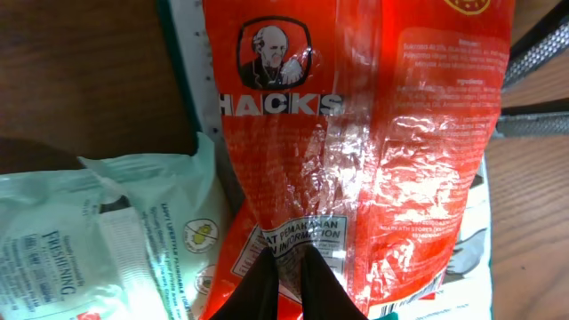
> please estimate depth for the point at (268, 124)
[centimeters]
Close to 8 cm.
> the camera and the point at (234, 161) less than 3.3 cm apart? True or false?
false
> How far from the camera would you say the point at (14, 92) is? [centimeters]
I'd say 9 cm.
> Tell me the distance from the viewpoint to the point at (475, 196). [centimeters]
I'd say 14 cm.
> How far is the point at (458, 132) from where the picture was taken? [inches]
3 in from the camera.
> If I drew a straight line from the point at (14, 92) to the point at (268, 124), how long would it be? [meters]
Straight line: 0.09 m.
